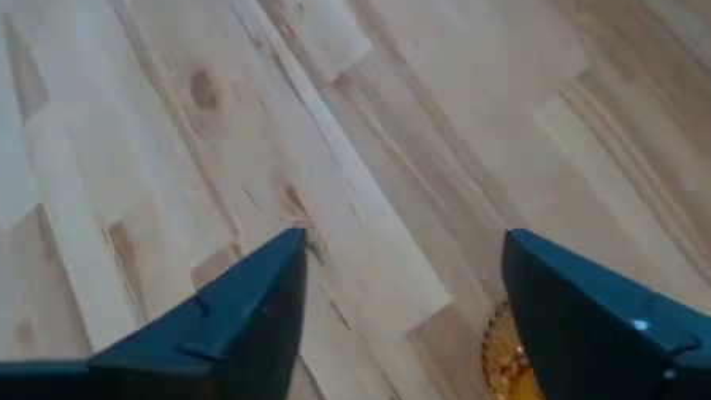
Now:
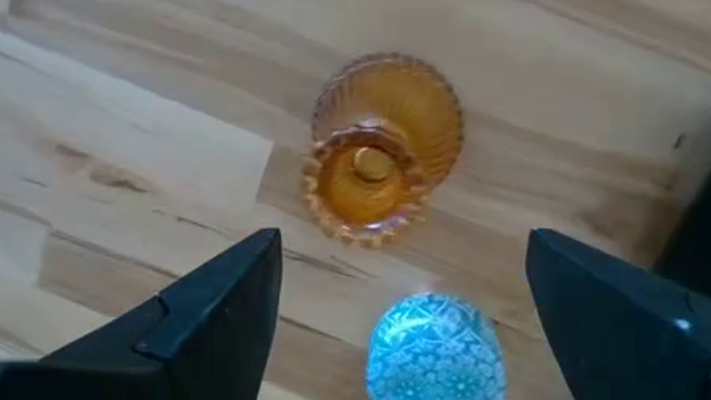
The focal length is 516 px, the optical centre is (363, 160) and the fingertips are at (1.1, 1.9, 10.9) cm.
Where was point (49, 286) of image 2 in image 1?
[197, 279]
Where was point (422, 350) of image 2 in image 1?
out of view
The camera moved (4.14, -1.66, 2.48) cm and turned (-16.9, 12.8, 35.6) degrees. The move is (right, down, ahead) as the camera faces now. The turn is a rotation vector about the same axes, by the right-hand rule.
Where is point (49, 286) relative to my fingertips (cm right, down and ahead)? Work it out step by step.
Same point in image 1: (197, 279)
Lens distortion: small
Corrected for the turn = (197, 279) rotated by (16.9, -12.8, -35.6) degrees = (139, 249)
Shift in x = 139 - 49 = 90 px
Pixels from centre = 139 - 363 = -224 px
Depth = (focal length * move right - pixels from centre * move ahead) / shift = (516 * 4.14 - (-224) * 2.48) / 90 = (2136.24 - (-555.52)) / 90 = 2691.76 / 90 = 29.9 cm
Right of the camera ≈ -18.3 cm
Down from the camera ≈ 7.4 cm
Offset = (right, down, depth) - fingertips = (-18.3, 7.4, 29.9) - (1.1, 1.9, 10.9) = (-19.4, 5.5, 19.0) cm
Between the fingers? no
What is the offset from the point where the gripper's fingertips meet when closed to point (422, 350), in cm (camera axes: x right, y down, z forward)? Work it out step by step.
Same point in image 1: out of view, so can't triangulate
Depth by eye ≈ 22.3 cm
Right of the camera = (x - centre x) * depth / focal length = (422 - 363) * 22.3 / 516 = 2.5 cm
Down from the camera = (y - centre y) * depth / focal length = (350 - 160) * 22.3 / 516 = 8.2 cm
Offset = (right, down, depth) - fingertips = (2.5, 8.2, 22.3) - (1.1, 1.9, 10.9) = (1.4, 6.3, 11.4) cm
Between the fingers? no
